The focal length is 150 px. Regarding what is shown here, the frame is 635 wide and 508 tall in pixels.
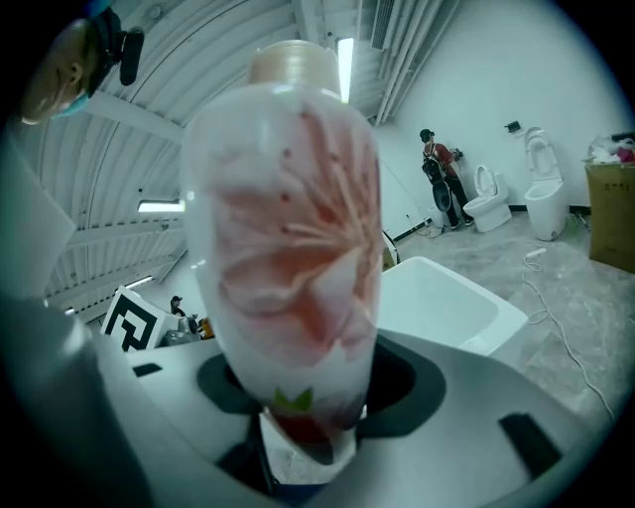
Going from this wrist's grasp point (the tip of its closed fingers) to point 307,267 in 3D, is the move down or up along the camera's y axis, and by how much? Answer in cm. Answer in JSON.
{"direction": "up", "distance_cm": 4.8}

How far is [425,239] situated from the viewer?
243.0 cm

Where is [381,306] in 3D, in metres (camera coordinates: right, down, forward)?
(0.417, 0.346, 0.948)

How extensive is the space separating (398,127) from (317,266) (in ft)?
14.333

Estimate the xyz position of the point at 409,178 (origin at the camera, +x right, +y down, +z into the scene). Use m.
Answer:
(2.030, -1.758, 2.899)

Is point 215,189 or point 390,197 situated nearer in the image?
point 215,189

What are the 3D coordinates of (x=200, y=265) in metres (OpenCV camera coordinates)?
(-0.060, 0.005, 0.063)

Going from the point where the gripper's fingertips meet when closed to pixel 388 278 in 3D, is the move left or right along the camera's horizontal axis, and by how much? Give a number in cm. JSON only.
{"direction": "right", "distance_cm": 46.2}

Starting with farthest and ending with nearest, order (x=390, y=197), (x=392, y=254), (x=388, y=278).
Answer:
(x=390, y=197) > (x=392, y=254) > (x=388, y=278)

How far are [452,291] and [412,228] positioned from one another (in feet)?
10.242

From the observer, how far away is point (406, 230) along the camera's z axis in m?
3.162

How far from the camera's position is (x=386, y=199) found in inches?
122.74

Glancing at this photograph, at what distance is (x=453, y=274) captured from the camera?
527 mm

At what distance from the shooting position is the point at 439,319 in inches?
25.41

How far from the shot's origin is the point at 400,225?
3171 mm

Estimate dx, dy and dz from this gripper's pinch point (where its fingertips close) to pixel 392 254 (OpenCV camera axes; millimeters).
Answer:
(965, -62, 1764)

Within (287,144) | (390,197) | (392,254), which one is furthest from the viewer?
(390,197)

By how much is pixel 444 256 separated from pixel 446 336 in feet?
5.107

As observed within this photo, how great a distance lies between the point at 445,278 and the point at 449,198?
2.498m

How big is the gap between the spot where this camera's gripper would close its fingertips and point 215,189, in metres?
0.105

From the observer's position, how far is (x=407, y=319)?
88.2cm

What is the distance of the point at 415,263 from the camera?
0.871 metres

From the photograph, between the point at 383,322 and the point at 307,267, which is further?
the point at 383,322

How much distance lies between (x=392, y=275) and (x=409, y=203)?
9.590 feet

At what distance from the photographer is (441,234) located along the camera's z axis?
7.192 ft

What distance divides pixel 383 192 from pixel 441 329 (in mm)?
3163
